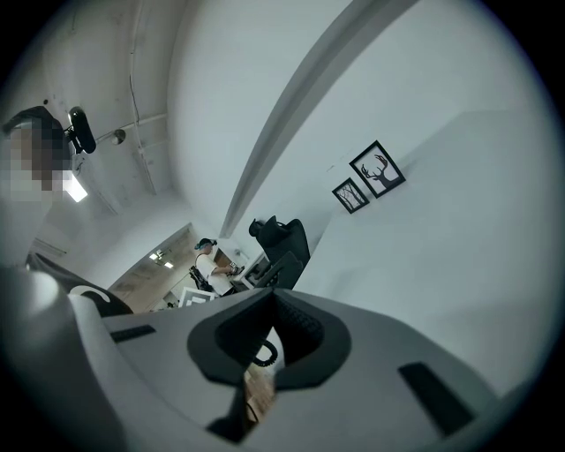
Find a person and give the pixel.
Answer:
[207, 264]

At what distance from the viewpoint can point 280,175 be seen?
109.2 cm

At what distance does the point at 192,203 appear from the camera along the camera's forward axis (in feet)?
7.71

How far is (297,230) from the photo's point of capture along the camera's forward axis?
82.2 cm

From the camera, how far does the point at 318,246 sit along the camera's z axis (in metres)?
0.65

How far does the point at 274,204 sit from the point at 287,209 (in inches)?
5.70

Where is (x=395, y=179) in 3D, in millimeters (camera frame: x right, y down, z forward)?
(465, -183, 427)

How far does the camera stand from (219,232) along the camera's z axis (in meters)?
2.29

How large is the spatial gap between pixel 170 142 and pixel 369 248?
2.71 meters

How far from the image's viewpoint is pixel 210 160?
1269mm

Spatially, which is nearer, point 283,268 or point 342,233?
point 283,268

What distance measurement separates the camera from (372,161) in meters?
0.45

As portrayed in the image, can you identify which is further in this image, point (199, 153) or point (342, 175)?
point (199, 153)

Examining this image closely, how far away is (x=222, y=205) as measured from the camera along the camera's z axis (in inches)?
64.91

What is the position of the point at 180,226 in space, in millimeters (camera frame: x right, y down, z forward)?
(-2037, 33, 2362)

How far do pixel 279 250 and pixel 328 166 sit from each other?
704 millimetres

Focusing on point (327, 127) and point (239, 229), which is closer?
point (327, 127)

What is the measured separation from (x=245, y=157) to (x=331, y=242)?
2.965 ft
